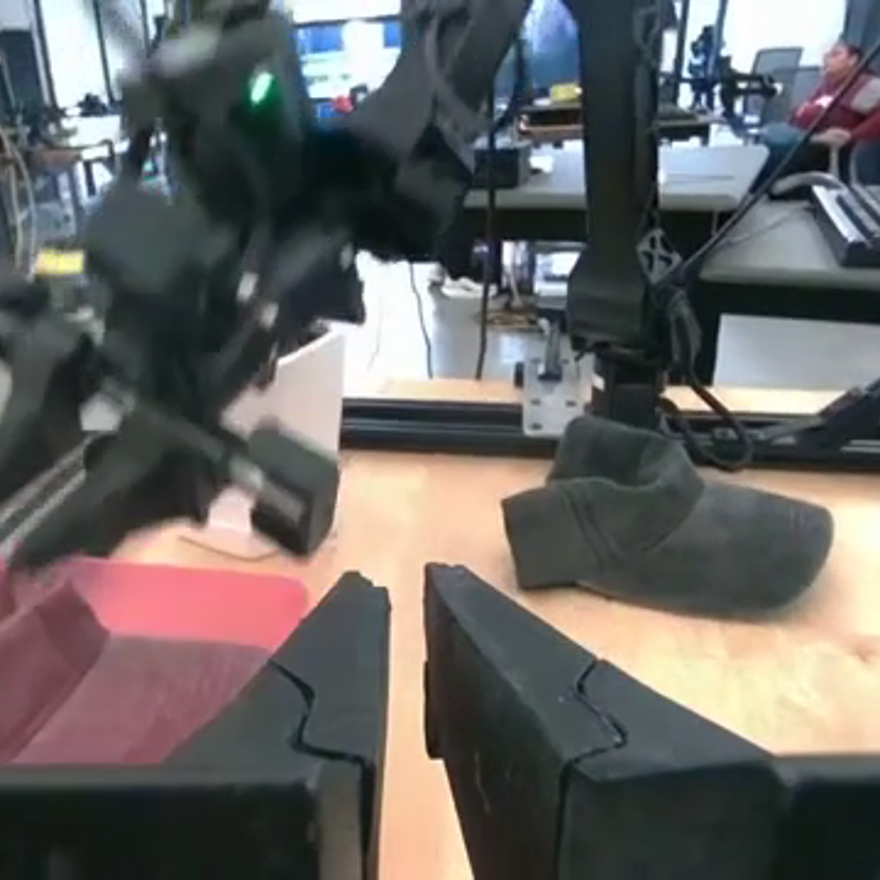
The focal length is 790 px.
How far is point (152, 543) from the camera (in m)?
0.573
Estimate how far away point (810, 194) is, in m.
1.250
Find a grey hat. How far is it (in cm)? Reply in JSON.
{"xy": [690, 546], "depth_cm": 47.6}
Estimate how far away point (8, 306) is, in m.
0.315
